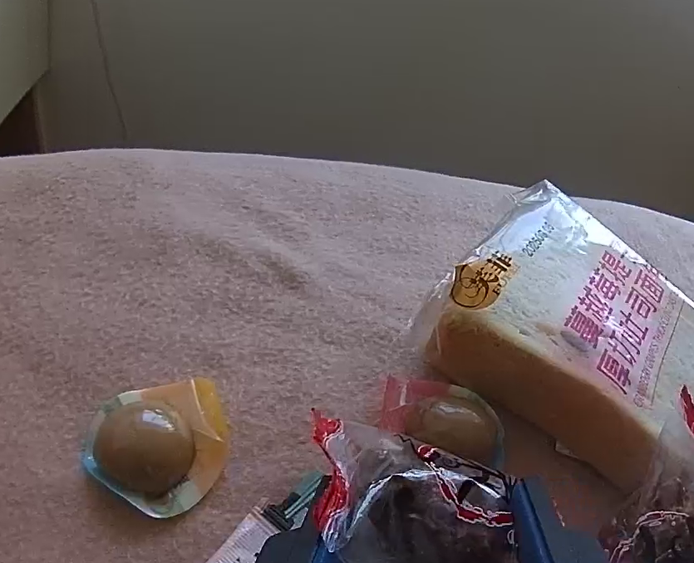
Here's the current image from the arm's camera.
From the camera, how far is the packet at (x=434, y=513)? A rough figure will do. 10 centimeters
Work out how far the point at (x=649, y=273) is from the packet at (x=434, y=513). A rough figure will do. 13 centimeters
From where this photo was taken, how far away is the point at (x=582, y=140)? A rough figure will do. 72 centimeters
So how far away from us is the point at (x=338, y=554) in this picture? A rough figure will do. 9 centimeters
Looking at this photo, what's the depth of the point at (x=509, y=164)? A rough figure will do. 74 centimeters
Please compare the point at (x=598, y=291) and the point at (x=531, y=144) and say which is nearer to the camera. the point at (x=598, y=291)
Tell me the distance between the point at (x=582, y=140) and the point at (x=338, y=554). A rough figure will do. 78 centimeters
